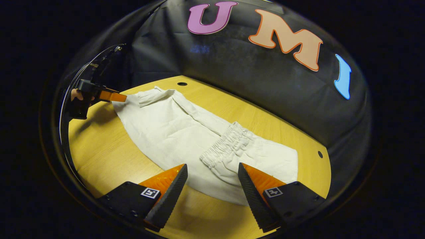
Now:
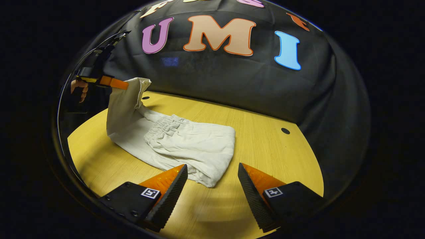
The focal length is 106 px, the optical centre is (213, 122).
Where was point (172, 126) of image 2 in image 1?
[242, 143]
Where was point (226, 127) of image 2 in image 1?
[292, 151]
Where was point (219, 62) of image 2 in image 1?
[284, 68]
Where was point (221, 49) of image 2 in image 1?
[290, 55]
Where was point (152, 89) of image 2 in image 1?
[191, 75]
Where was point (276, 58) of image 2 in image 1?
[335, 82]
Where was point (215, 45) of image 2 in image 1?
[285, 48]
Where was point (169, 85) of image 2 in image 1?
[215, 76]
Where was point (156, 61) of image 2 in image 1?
[205, 44]
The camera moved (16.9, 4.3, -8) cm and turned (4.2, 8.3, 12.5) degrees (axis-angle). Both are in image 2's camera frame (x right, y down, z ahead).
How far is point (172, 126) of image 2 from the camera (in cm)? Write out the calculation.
Match in image 1: (242, 143)
Lens distortion: too large to triangulate
Depth ≈ 31.2 cm
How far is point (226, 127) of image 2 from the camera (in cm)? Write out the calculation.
Match in image 1: (292, 151)
Lens distortion: too large to triangulate
Depth ≈ 34.2 cm
